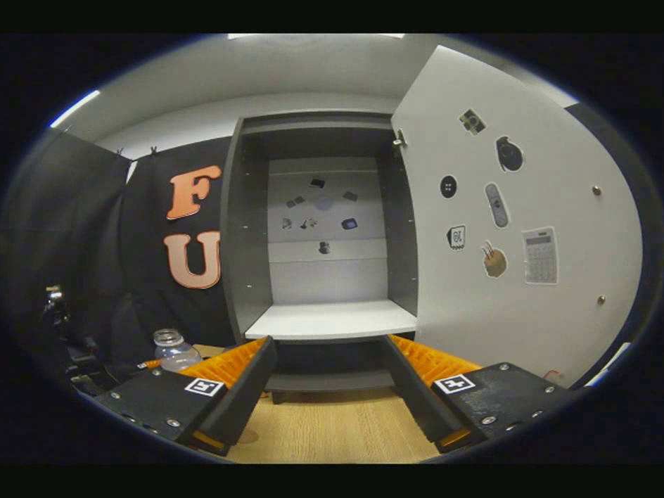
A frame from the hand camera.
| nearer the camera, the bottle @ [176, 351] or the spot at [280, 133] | bottle @ [176, 351] |
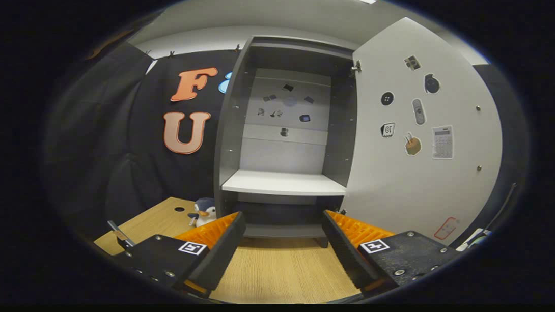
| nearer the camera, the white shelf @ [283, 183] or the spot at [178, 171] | white shelf @ [283, 183] |
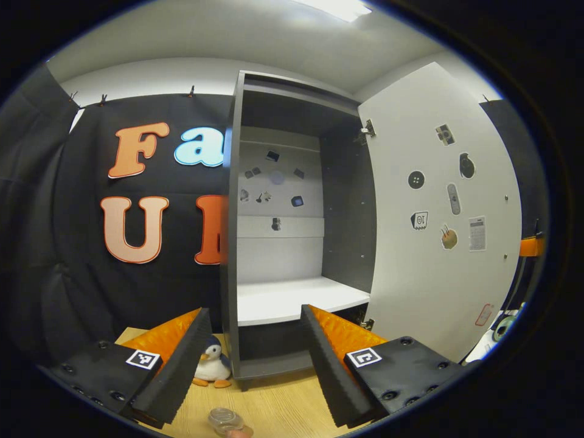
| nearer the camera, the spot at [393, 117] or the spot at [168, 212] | spot at [393, 117] |
